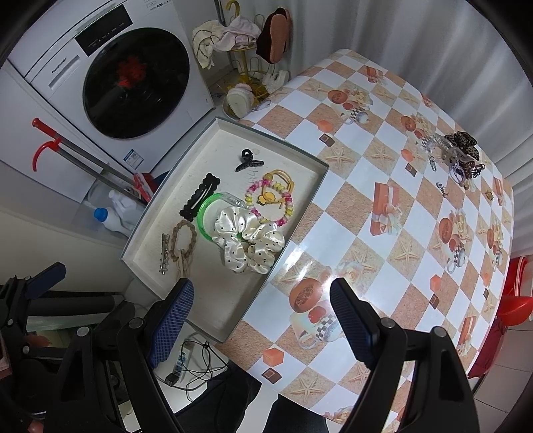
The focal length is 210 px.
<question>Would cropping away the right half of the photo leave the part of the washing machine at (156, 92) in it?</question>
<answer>Yes.</answer>
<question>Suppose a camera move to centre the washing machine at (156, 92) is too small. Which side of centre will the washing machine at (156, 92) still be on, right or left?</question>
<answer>Left.</answer>
